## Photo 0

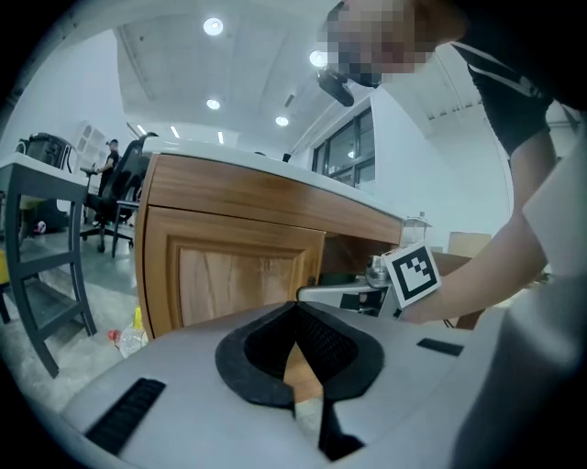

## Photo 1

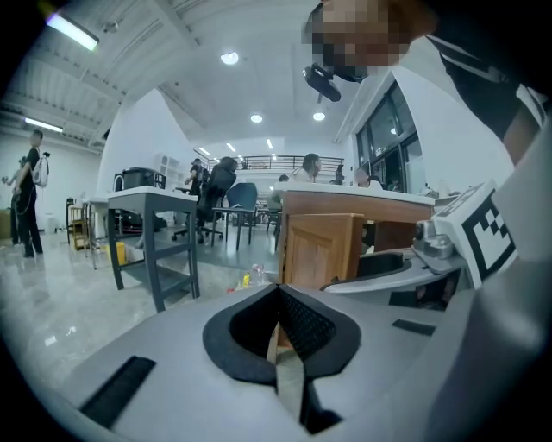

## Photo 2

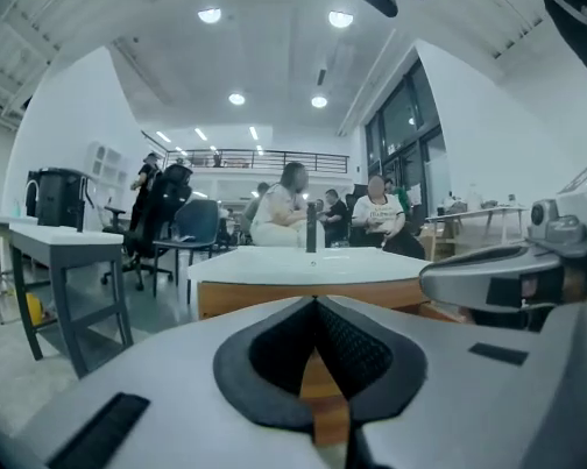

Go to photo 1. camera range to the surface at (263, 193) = 227 inches
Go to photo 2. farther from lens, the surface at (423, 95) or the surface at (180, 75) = the surface at (180, 75)
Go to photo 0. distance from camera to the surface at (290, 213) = 8 inches
